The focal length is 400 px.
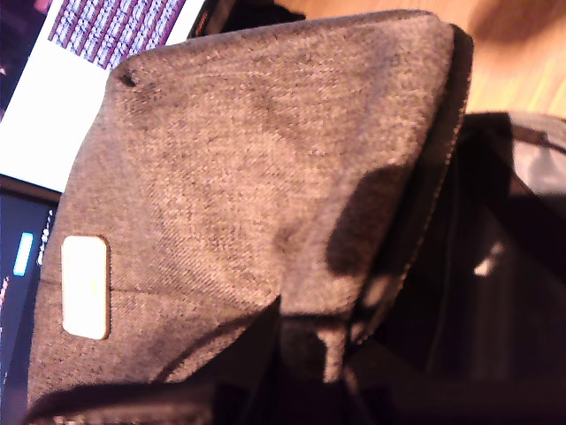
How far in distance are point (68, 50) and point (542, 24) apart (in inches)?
18.92

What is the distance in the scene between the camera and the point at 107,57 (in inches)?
18.24

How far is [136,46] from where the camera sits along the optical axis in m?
0.475

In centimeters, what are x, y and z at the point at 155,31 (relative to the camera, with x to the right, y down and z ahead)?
(-15.9, -22.1, 47.9)

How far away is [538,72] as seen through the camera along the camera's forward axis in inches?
14.29

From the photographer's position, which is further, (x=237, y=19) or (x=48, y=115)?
(x=237, y=19)

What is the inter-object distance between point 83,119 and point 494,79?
451 millimetres

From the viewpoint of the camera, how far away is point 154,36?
48.1 centimetres

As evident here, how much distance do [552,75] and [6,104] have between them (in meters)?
0.540

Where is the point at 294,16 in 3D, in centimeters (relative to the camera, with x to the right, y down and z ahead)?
(0.7, -29.6, 59.2)

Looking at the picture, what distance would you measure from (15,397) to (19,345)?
56mm

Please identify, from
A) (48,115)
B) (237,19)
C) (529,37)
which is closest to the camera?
(529,37)

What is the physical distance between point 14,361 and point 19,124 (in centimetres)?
26.3

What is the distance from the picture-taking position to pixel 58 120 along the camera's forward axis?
0.463 m

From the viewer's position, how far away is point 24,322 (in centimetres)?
45.7

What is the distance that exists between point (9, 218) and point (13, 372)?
0.172 m

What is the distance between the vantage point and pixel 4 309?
1.459 feet

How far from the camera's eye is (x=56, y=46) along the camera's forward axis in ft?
1.415

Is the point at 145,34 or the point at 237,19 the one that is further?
the point at 237,19

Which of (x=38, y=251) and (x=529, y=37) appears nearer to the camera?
(x=529, y=37)

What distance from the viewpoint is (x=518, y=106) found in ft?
1.202

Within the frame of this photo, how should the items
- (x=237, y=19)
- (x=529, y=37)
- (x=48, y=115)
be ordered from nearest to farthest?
(x=529, y=37)
(x=48, y=115)
(x=237, y=19)

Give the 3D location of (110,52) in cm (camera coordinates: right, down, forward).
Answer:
(-20.5, -18.9, 46.3)
